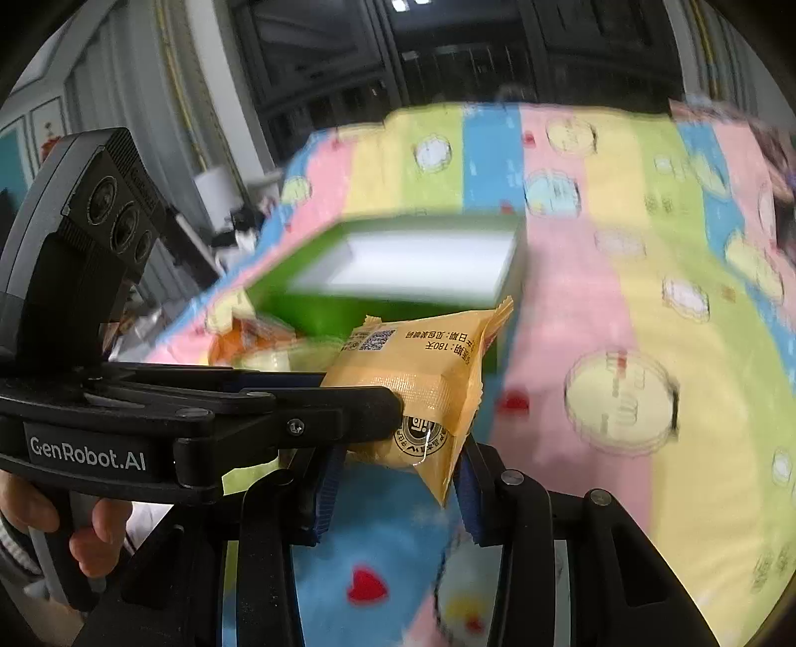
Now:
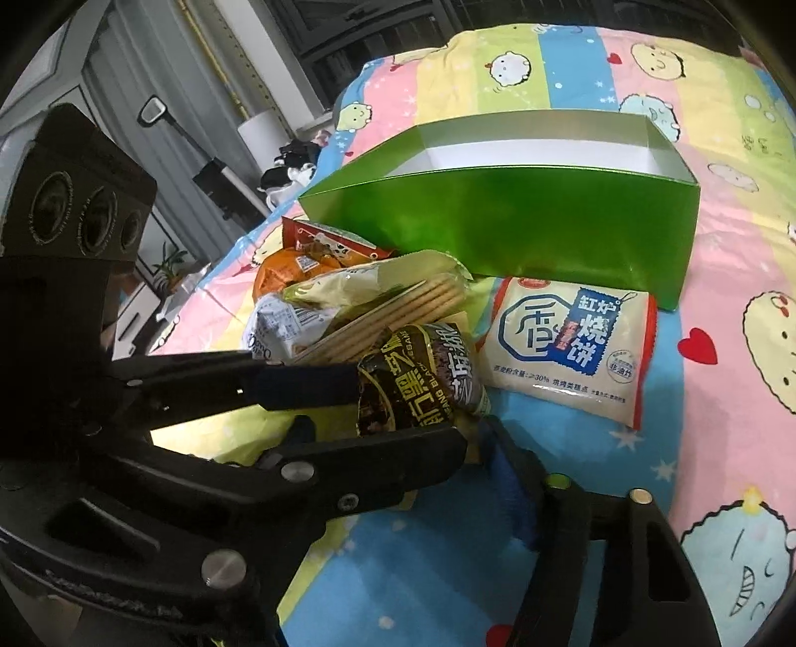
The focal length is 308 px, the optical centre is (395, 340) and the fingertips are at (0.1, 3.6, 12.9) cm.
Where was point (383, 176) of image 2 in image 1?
[305, 277]
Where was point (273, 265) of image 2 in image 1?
[225, 339]
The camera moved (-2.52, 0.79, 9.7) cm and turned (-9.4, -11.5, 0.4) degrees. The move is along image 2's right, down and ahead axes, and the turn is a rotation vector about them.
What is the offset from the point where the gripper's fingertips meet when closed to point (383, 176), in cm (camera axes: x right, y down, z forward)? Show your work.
Match in image 1: (305, 277)
Lens distortion: too large to triangulate
Depth ≈ 28.5 cm
Right of the camera ≈ -1.2 cm
Down from the camera ≈ -16.9 cm
From the fingertips = (right, down, depth) − fingertips = (-1.2, -16.9, 28.5) − (0.1, 3.6, 12.9) = (-1.3, -20.5, 15.6) cm
Would the fingertips close on that exact spot? no
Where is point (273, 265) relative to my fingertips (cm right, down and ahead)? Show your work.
Match in image 1: (225, 339)
Lens distortion: too large to triangulate
Depth ≈ 22.1 cm
Right of the camera ≈ -9.4 cm
Down from the camera ≈ -5.9 cm
From the fingertips = (right, down, depth) − fingertips = (-9.4, -5.9, 22.1) − (0.1, 3.6, 12.9) = (-9.5, -9.5, 9.2) cm
Would the fingertips close on that exact spot? no
